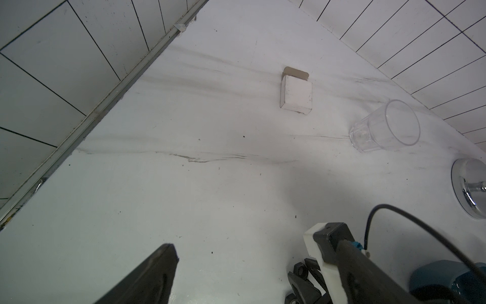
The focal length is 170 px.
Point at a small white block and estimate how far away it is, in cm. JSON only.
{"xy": [296, 90], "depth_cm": 34.0}
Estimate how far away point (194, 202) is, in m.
0.26
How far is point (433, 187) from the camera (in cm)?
41.6
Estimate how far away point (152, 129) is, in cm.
26.7
